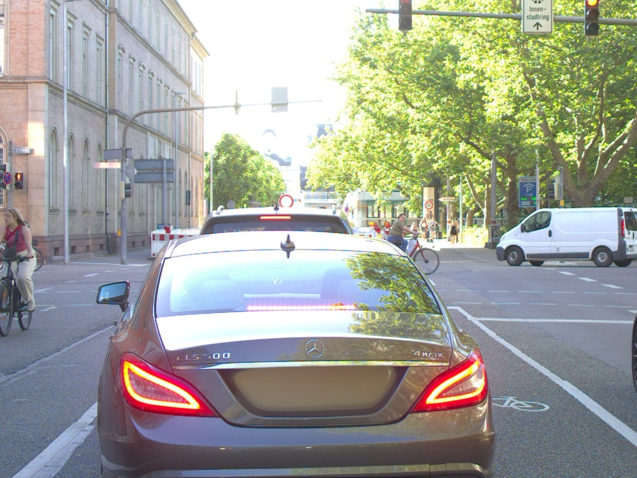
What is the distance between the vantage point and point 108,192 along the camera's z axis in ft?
178

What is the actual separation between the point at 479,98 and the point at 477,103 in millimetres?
414

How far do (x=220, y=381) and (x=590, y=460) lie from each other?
150 inches

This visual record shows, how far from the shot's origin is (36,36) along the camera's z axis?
44.4 metres

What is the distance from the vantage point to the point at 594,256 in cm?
4343

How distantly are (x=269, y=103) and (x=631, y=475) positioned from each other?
4027 cm

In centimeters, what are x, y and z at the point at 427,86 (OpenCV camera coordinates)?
(578, -806, 7227)

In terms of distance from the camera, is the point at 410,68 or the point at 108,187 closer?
the point at 108,187

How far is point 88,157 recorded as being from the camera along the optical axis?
50101 mm

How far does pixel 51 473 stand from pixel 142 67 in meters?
54.0

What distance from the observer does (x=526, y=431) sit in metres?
9.89

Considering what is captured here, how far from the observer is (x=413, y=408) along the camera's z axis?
18.7 ft

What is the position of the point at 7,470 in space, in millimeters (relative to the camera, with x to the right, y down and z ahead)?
(-1917, 1419, 8448)

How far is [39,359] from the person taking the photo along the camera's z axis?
1525 centimetres

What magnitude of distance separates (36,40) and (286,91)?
8.89 metres

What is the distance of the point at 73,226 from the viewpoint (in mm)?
47253

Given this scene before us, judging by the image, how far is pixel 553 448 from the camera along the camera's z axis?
920 centimetres

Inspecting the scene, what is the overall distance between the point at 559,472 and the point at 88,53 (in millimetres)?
43771

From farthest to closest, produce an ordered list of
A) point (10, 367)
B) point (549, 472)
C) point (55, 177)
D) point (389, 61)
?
1. point (389, 61)
2. point (55, 177)
3. point (10, 367)
4. point (549, 472)

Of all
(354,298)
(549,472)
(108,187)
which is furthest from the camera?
(108,187)

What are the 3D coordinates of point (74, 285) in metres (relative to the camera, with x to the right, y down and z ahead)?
(-5.47, 1.04, 30.67)

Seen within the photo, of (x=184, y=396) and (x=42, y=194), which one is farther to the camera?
(x=42, y=194)

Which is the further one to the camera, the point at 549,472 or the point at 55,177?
the point at 55,177
